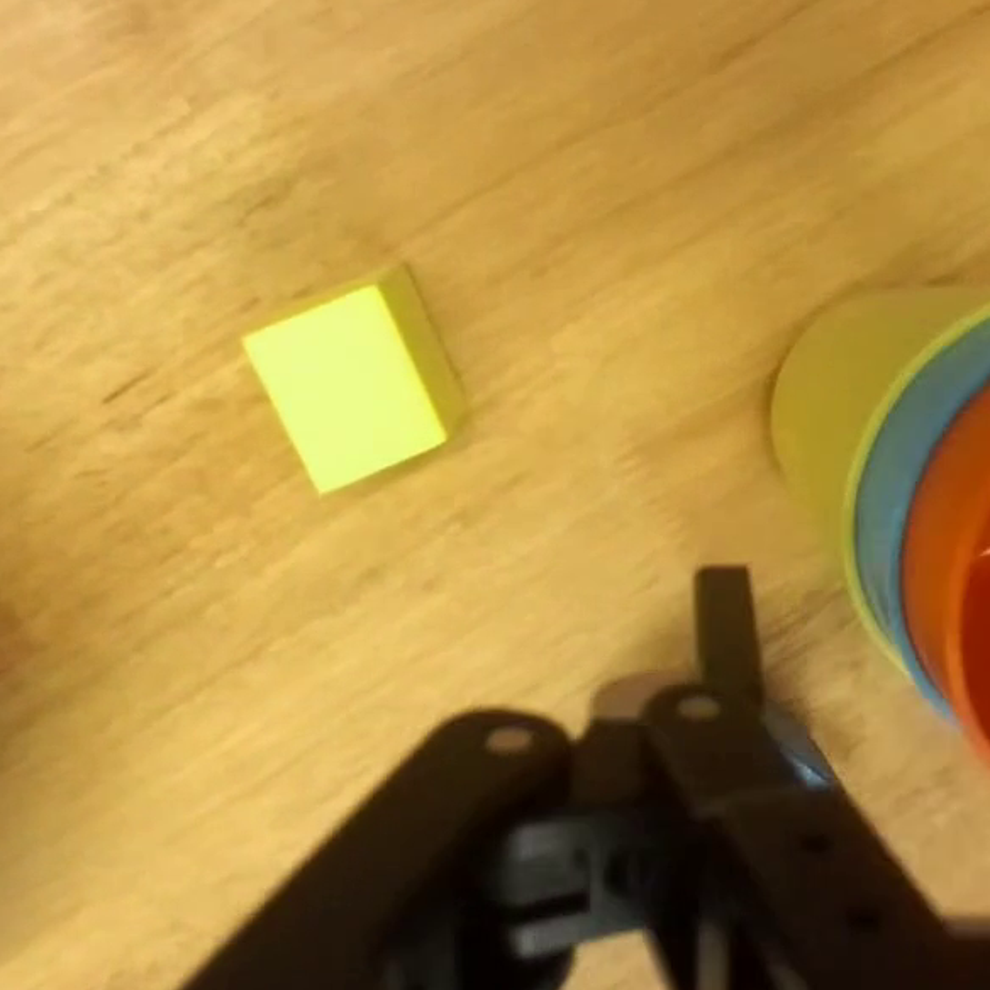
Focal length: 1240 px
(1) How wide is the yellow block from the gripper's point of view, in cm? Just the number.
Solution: 3.5
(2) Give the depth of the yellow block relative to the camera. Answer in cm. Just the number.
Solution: 24.0
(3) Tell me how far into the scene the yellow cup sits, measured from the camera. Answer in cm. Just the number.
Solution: 23.2
